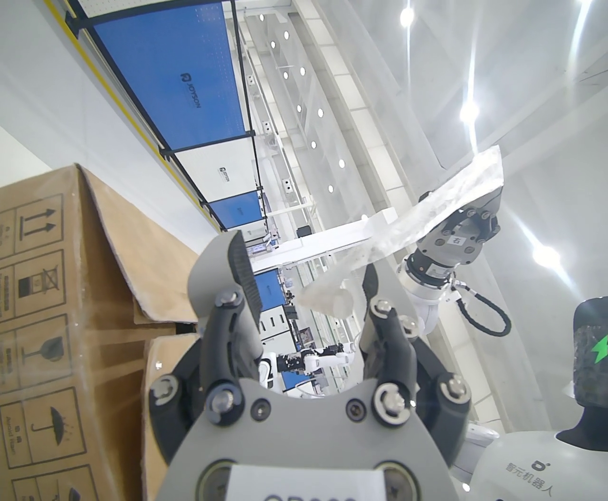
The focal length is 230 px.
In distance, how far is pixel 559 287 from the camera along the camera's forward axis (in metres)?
3.35

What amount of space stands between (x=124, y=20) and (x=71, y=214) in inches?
94.20

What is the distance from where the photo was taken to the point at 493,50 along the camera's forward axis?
3.14 metres

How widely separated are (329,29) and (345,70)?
1.39m

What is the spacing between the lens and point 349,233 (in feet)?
20.21

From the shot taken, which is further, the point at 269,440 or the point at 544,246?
the point at 544,246

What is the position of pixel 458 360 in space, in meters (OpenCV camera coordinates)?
(3.250, 2.443, 4.875)

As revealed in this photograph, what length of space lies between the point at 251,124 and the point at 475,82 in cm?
382.7

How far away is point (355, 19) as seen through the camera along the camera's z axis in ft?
16.41

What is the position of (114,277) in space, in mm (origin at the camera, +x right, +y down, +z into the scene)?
(-131, 18, 146)

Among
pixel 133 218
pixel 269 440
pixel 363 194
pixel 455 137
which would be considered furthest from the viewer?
pixel 363 194

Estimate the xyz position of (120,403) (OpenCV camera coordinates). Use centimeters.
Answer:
(-10.7, 8.6, 11.9)

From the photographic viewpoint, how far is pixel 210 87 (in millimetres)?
2137

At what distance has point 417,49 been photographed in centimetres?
419.0

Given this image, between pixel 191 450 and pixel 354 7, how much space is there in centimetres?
761.8

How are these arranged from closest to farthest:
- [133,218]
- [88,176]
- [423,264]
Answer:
[88,176] < [133,218] < [423,264]

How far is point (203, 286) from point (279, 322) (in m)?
3.13

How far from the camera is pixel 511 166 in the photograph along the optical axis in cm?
355.2

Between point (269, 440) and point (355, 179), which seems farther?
point (355, 179)

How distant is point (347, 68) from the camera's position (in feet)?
18.91

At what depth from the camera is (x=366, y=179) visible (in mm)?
6048

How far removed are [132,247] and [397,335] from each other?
0.17 meters

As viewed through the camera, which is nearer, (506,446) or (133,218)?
(133,218)
